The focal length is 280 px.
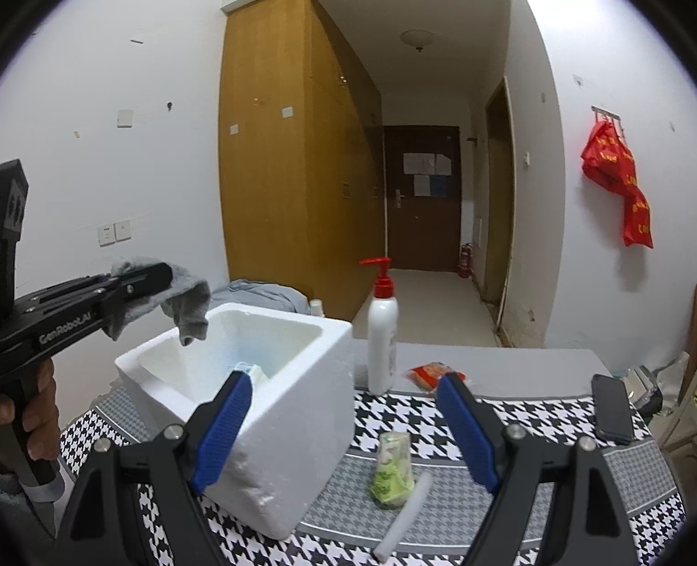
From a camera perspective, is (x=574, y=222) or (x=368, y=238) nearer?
(x=574, y=222)

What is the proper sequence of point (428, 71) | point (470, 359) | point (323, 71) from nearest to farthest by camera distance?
point (470, 359)
point (323, 71)
point (428, 71)

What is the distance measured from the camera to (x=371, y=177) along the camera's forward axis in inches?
113.48

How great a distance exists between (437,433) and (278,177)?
1430 millimetres

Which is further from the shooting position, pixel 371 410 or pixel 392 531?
pixel 371 410

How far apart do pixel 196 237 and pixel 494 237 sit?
2549 millimetres

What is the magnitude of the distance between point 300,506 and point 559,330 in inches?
56.88

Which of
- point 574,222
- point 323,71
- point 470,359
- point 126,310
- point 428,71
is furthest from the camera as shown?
point 428,71

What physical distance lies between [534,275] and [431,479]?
154.3 cm

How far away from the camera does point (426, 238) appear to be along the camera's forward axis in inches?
148.28

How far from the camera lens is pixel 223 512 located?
0.637 ft

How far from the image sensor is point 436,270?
3.866 meters

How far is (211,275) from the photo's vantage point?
1526 mm

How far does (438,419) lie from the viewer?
334mm

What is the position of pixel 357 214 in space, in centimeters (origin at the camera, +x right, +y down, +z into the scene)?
(7.7, -60.0, 240.6)

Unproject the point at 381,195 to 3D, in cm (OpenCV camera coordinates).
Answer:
(43.1, -115.9, 353.8)

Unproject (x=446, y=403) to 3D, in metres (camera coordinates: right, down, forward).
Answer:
(0.040, 0.048, 0.100)

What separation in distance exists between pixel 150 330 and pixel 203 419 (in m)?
1.368

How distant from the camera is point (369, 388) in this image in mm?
395

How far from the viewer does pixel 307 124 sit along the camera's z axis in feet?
4.305

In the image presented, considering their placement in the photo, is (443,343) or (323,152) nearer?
(323,152)

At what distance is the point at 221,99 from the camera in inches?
52.78

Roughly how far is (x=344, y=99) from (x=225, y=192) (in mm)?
1189
